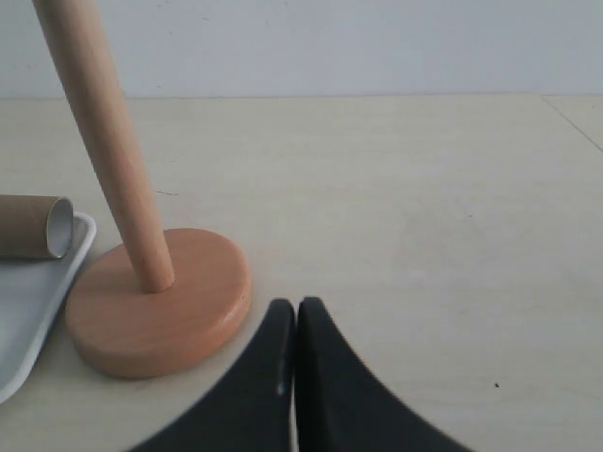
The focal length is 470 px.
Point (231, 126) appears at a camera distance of 58.9cm.
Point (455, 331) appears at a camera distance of 33.0cm.
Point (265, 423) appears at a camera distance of 6.7cm.
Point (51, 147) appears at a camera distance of 54.8cm.
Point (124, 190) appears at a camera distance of 26.8cm.
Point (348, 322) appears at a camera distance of 33.8cm.
